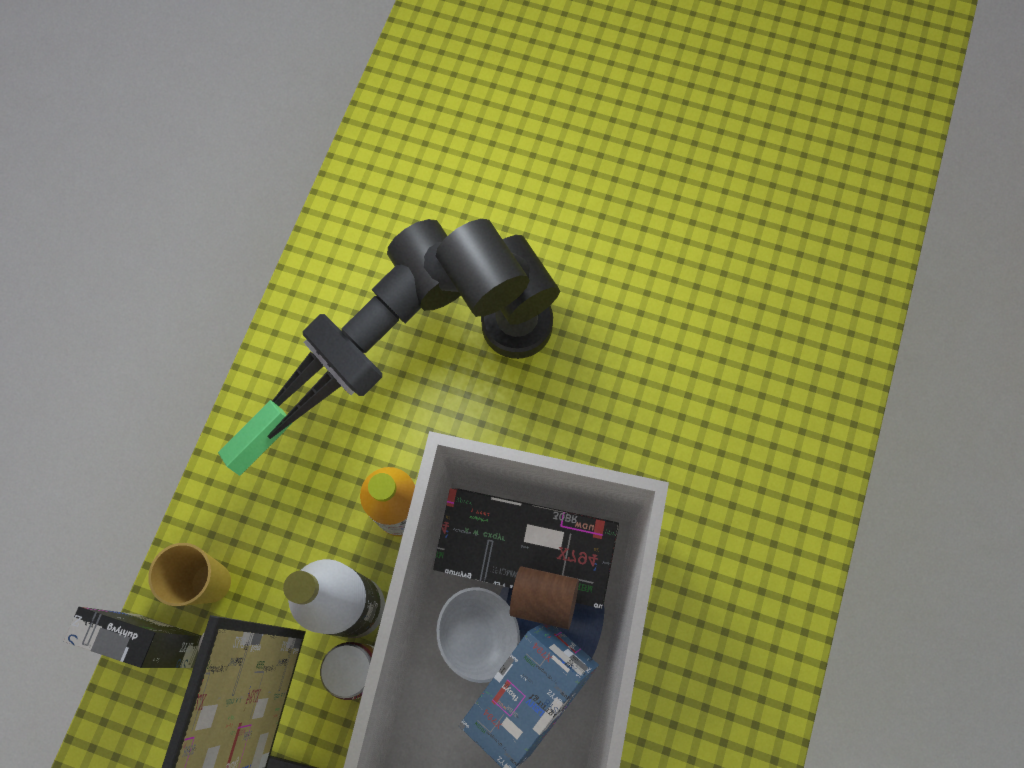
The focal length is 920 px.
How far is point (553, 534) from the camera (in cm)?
101.9
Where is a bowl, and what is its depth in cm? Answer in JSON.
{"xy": [476, 634], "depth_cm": 102.2}
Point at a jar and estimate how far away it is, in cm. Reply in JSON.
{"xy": [346, 669], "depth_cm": 101.8}
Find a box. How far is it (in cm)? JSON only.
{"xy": [528, 695], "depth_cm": 93.3}
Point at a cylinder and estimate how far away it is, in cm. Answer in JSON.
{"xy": [544, 597], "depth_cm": 96.0}
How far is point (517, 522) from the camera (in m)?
1.03
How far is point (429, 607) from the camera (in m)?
1.14
